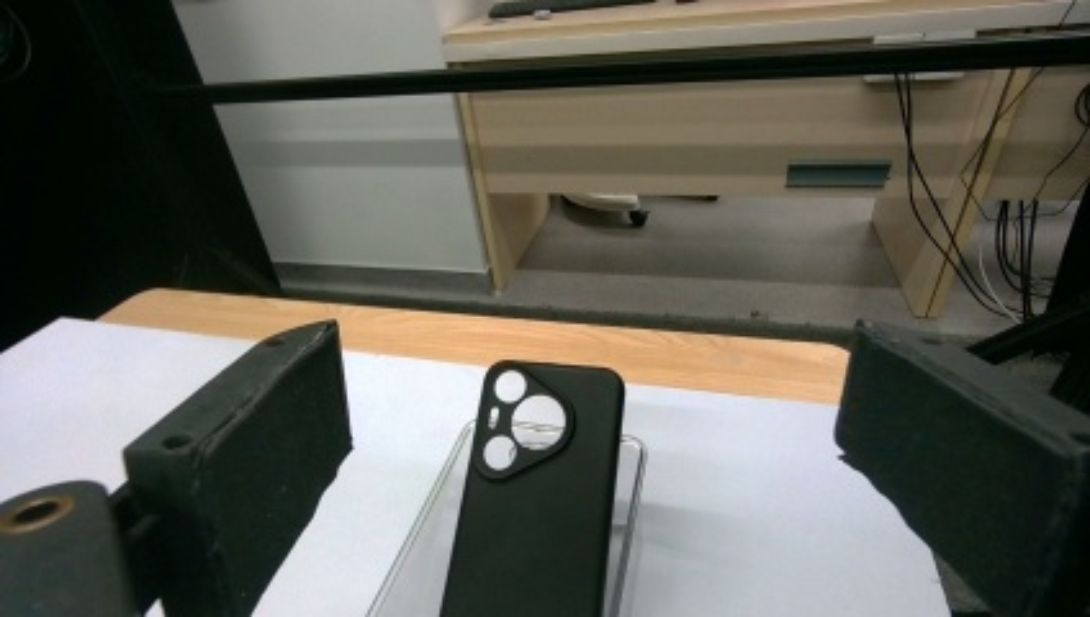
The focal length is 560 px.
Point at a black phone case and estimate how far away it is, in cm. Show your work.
Pixel: (530, 538)
Edge pixels: (467, 486), (613, 501)
Size in the image = sqrt((613 - 467)^2 + (501 - 486)^2) = 147 px
True size ≈ 7.4 cm
Distance = focal length * true size / size in the image = 560 * 7.4 / 147 = 28.2 cm
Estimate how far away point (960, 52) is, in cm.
82.7
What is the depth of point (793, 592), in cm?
28.4
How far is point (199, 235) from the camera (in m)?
1.510
